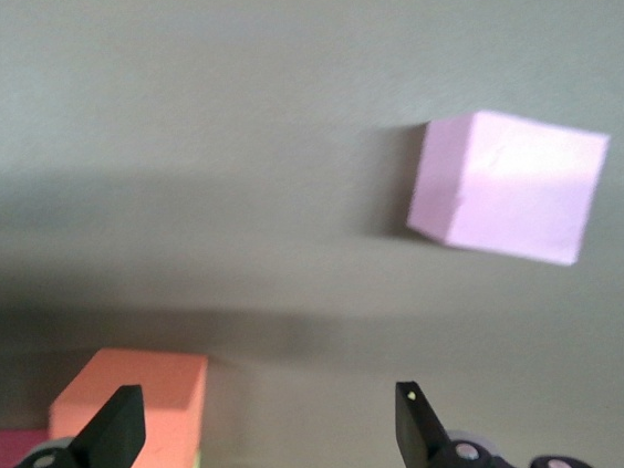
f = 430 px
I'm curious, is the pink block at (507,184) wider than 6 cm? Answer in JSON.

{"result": true}

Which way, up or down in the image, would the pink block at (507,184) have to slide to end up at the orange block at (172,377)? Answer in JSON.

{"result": "down"}

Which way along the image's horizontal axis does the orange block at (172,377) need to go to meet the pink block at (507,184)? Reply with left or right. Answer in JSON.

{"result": "right"}

